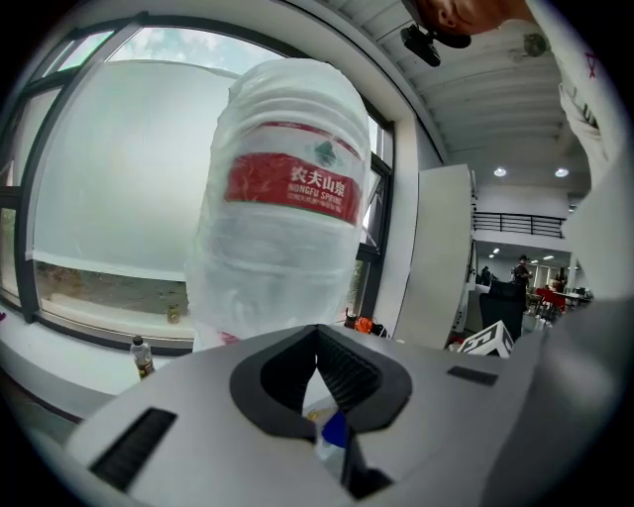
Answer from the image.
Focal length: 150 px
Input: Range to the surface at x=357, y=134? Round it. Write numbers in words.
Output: Seventeen centimetres.
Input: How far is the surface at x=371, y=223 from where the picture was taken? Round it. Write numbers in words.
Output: One hundred thirty-seven centimetres.
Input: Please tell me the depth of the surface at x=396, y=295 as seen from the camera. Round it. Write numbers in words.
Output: One hundred fifteen centimetres.
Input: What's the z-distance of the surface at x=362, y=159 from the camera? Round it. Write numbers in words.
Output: Eighteen centimetres.
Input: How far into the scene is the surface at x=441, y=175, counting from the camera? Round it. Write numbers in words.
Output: Ninety-two centimetres.
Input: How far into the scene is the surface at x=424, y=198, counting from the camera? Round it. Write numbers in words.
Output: One hundred four centimetres.
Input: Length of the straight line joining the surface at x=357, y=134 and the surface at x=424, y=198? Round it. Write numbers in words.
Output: One hundred twenty-four centimetres.
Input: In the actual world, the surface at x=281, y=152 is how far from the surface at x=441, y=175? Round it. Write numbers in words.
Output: One hundred thirty-nine centimetres.
